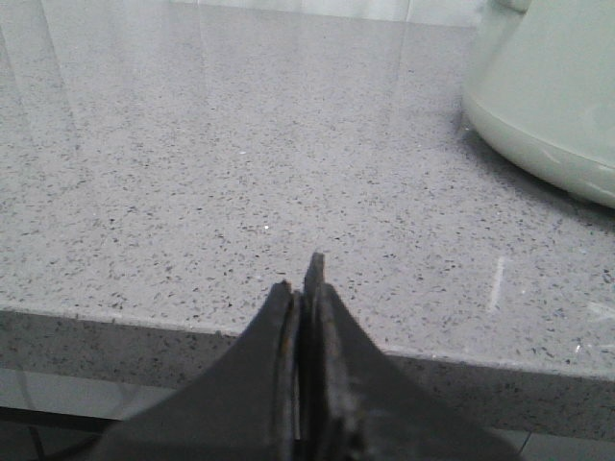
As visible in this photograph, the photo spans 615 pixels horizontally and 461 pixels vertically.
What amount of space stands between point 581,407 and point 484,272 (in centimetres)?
6.5

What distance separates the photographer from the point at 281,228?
0.788 feet

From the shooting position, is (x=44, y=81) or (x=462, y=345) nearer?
(x=462, y=345)

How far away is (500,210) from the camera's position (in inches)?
10.54

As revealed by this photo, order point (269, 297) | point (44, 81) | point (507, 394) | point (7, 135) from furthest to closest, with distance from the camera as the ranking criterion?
point (44, 81) > point (7, 135) > point (507, 394) > point (269, 297)

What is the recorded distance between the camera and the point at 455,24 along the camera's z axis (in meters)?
0.720

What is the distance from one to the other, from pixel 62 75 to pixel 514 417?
1.399 ft

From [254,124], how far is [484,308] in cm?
21.8

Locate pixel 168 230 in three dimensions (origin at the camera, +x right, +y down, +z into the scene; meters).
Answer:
(-0.069, 0.011, 0.233)

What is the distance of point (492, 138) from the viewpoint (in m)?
0.298

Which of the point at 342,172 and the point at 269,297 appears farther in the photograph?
the point at 342,172

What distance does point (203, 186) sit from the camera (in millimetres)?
271

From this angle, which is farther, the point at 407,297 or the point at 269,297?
the point at 407,297

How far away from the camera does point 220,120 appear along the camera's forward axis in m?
0.356

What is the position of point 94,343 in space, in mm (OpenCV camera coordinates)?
(-85, 53, 188)

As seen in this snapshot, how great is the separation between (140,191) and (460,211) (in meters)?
0.179

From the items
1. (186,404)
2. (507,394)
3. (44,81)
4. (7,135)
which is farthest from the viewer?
(44,81)

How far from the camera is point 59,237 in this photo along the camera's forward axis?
0.733 feet

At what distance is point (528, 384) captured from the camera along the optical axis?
0.177m

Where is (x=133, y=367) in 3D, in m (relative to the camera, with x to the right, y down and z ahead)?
(-0.071, 0.064, 0.192)

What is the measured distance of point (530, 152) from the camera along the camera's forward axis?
27.0cm

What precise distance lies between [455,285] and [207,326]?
0.109 meters

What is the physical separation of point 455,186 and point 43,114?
0.291 metres
